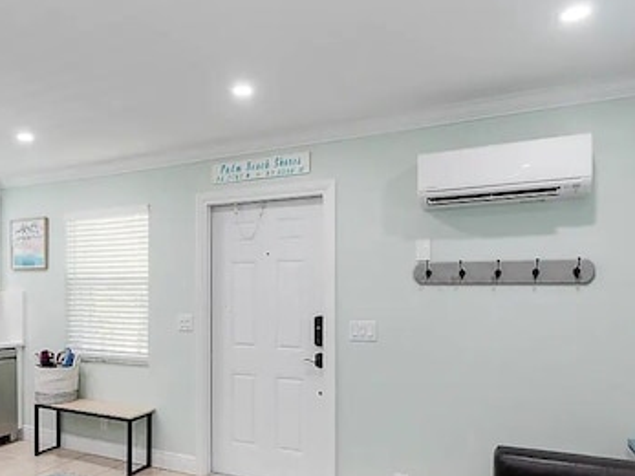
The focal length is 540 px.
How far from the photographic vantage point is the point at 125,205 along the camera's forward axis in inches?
170

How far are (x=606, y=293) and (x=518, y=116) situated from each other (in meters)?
1.08

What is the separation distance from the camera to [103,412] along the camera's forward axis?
12.7ft

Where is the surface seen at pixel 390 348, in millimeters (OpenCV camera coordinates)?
(444, 715, 3467)

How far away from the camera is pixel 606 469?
2.37 m

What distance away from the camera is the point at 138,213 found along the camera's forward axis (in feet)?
14.0

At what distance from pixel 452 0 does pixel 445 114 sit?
122 cm

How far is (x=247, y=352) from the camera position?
12.9 ft

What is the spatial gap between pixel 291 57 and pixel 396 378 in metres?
1.98

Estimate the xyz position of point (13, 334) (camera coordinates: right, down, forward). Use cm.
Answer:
(-285, 89, 460)

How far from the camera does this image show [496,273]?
3.30m

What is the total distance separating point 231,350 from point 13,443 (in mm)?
2344

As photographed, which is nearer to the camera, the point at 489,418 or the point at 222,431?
the point at 489,418

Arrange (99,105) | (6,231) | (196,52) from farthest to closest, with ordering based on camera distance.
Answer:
(6,231), (99,105), (196,52)

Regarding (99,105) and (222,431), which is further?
(222,431)

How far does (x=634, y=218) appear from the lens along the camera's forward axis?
10.3 feet

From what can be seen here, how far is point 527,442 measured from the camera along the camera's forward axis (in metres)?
3.15

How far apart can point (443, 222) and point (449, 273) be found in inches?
12.1

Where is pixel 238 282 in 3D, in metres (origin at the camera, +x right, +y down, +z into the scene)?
(-0.60, 0.35, 4.00)

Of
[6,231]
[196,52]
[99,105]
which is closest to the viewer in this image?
[196,52]

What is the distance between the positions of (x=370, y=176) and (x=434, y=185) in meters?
0.50

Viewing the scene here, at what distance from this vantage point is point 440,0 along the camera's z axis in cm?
229

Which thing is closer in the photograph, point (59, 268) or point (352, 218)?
point (352, 218)
